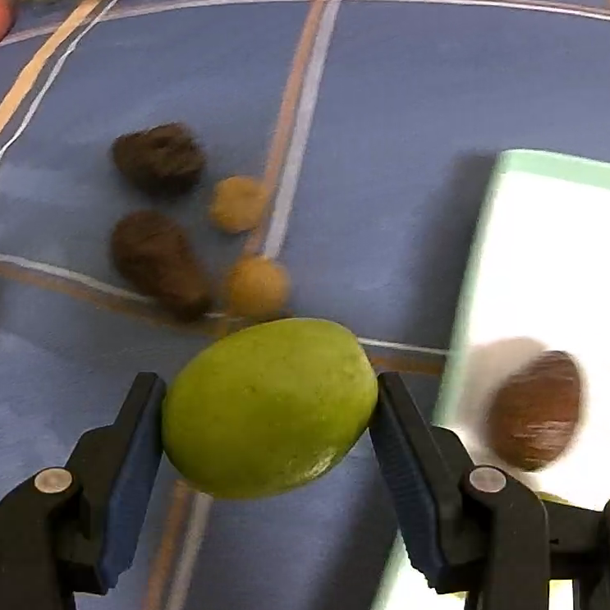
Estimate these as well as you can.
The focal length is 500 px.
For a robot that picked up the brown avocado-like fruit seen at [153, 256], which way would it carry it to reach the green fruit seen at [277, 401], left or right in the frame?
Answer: right
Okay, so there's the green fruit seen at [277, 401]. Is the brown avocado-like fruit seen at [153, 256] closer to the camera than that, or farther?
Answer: farther
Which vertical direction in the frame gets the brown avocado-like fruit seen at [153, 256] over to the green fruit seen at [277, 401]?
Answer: down
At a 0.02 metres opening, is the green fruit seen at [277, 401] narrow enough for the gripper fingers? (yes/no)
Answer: No
